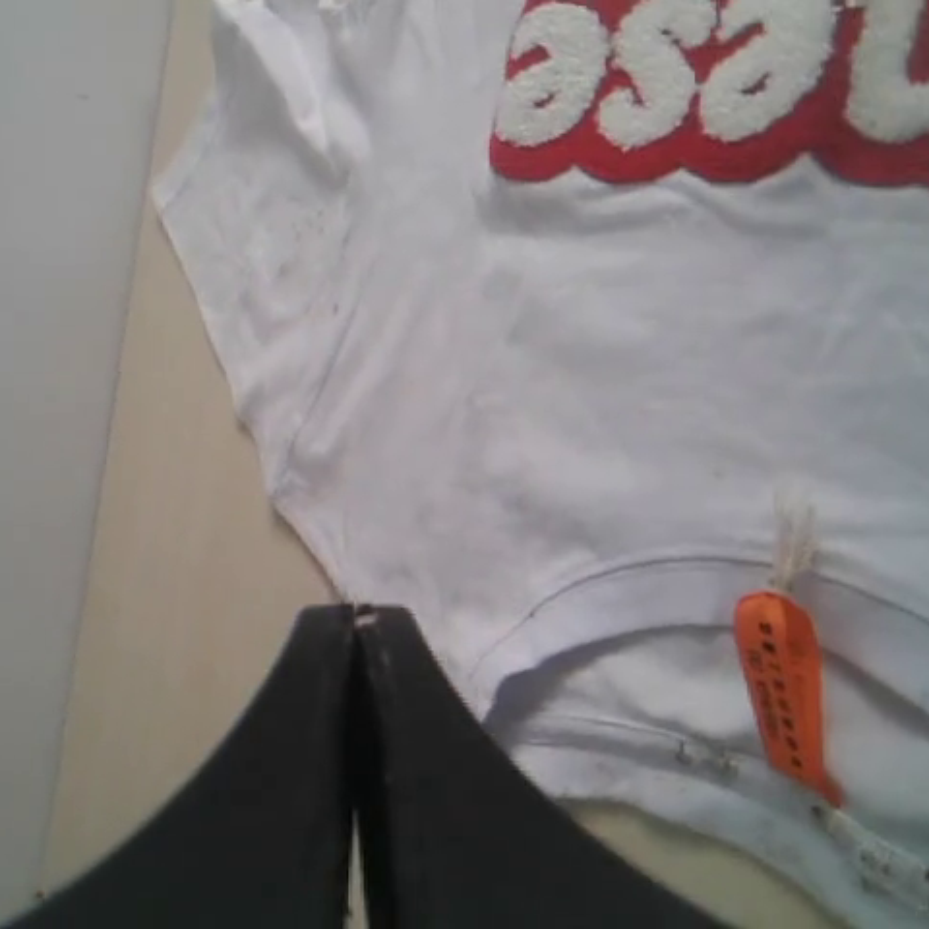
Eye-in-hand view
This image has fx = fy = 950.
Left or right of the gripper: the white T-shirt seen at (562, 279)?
Right

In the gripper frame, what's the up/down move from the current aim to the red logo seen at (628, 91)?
6.3cm up

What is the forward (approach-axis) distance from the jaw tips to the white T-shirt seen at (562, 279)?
20.8cm

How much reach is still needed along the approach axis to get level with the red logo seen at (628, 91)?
21.1cm

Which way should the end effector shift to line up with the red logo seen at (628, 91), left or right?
Right

